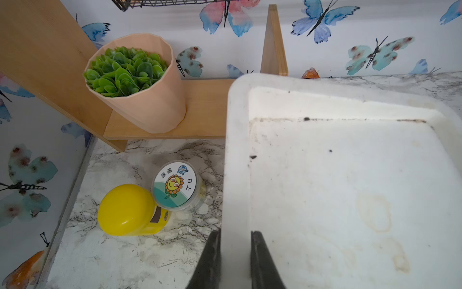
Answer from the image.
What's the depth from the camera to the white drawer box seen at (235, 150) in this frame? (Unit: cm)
9.7 cm
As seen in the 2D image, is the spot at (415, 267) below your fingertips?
Yes
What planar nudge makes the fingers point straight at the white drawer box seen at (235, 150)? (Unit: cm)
Right by 0.2 cm and up by 4.2 cm
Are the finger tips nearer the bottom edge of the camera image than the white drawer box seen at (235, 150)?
Yes
